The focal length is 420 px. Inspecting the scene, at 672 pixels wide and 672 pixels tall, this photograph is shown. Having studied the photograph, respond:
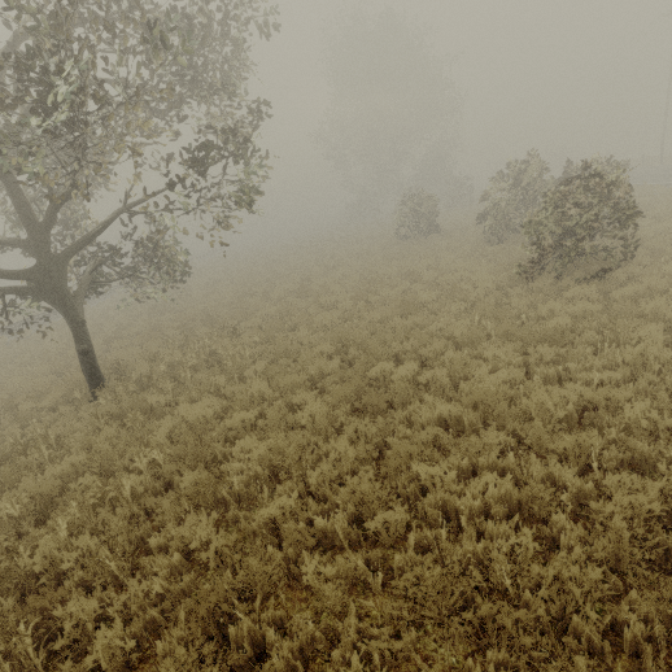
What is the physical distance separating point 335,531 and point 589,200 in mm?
11828

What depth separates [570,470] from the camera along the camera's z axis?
4872 mm

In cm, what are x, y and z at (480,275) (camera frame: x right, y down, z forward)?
(451, -186, 1324)

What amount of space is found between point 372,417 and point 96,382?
7864 millimetres

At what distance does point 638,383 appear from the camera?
6.08 m

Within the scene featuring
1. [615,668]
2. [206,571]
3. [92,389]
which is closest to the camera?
[615,668]

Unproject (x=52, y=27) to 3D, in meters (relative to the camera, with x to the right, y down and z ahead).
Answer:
(-4.50, -4.86, 6.73)

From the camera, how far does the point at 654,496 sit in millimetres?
3989

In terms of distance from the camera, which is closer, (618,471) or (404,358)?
(618,471)

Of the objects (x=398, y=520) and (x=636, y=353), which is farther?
(x=636, y=353)

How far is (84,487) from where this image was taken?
263 inches

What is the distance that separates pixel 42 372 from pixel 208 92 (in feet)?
35.3

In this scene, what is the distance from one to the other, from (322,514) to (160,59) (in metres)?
7.93

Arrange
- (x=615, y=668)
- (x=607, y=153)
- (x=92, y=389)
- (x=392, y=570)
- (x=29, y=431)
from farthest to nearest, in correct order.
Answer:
1. (x=607, y=153)
2. (x=92, y=389)
3. (x=29, y=431)
4. (x=392, y=570)
5. (x=615, y=668)

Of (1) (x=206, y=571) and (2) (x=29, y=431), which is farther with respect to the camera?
(2) (x=29, y=431)

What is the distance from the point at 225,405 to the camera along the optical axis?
863 centimetres

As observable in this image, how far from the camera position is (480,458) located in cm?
529

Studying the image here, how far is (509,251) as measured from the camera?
627 inches

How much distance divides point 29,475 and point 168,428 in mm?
2391

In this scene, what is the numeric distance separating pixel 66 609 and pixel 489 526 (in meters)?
4.48

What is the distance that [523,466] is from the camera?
17.2ft

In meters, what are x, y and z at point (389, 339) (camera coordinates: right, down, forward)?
(1.32, 0.11, 10.35)
